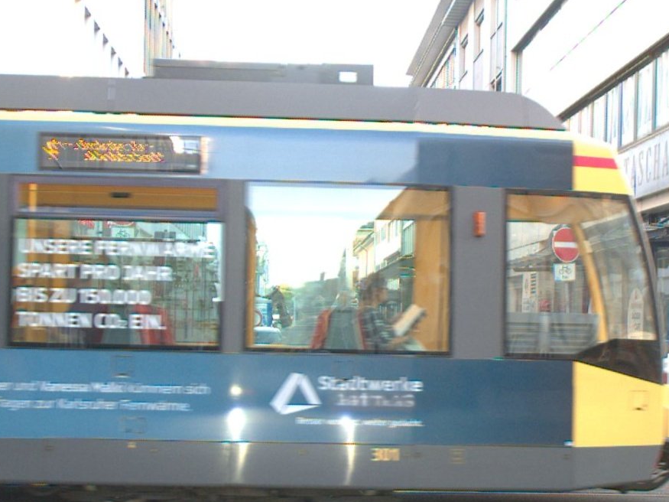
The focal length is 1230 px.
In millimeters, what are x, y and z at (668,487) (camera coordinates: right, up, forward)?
(2914, -1962, 10700)

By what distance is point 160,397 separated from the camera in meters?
9.36

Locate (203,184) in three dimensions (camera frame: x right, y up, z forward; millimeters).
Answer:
(-1005, 488, 9528)

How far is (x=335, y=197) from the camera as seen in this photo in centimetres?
1175

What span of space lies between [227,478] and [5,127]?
3.06 metres

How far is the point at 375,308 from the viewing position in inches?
381

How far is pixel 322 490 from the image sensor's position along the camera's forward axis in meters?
9.64

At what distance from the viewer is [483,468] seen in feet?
31.0

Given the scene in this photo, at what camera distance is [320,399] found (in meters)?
9.39

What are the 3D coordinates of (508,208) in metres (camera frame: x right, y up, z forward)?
(1.36, 0.31, 9.64)

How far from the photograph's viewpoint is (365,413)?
9389mm

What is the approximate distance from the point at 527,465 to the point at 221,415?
2.39 meters

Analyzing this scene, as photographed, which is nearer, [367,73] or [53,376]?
[53,376]

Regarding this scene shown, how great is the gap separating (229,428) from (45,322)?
1599mm

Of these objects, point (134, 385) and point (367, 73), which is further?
point (367, 73)

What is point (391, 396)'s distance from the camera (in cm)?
945

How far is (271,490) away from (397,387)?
125 centimetres

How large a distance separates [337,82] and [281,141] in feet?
2.65

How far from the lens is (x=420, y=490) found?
994 centimetres

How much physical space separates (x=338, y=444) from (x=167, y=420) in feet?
4.29
